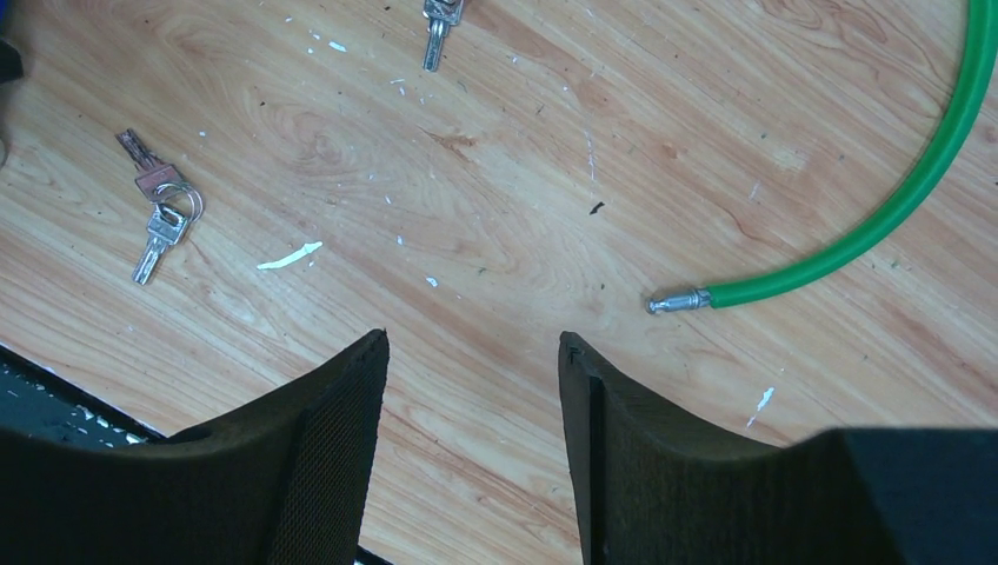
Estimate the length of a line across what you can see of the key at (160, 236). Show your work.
True span ≈ 4.1 cm
Opposite edges: (137, 282), (174, 209)
Span in the image = √((174 - 137)² + (282 - 209)²) = 82 px
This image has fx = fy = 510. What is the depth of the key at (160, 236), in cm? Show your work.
Depth = focal length × true span / span in the image = 510 × 4.1 / 82 = 25.5 cm
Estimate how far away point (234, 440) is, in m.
0.070
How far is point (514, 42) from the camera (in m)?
0.256
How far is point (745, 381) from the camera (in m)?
0.273
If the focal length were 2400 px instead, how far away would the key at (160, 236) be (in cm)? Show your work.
Depth = focal length × true span / span in the image = 2400 × 4.1 / 82 = 120.0 cm
